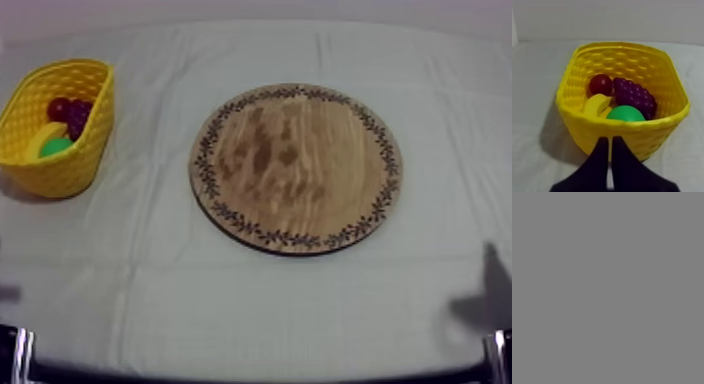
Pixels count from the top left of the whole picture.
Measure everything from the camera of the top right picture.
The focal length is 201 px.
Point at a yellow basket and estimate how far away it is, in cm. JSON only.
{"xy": [581, 127], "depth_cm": 25.1}
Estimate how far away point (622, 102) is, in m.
0.381
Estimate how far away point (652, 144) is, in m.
0.267
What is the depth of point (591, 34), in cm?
69.0
